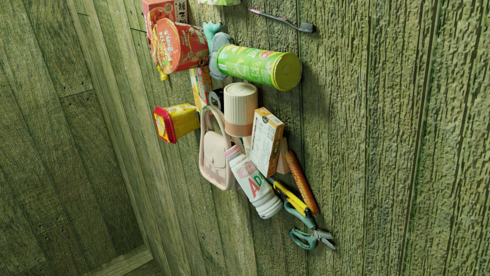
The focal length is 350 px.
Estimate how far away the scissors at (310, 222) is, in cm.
82.9
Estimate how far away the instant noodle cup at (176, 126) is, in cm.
116.0
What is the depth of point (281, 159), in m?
0.844
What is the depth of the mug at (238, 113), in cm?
84.3
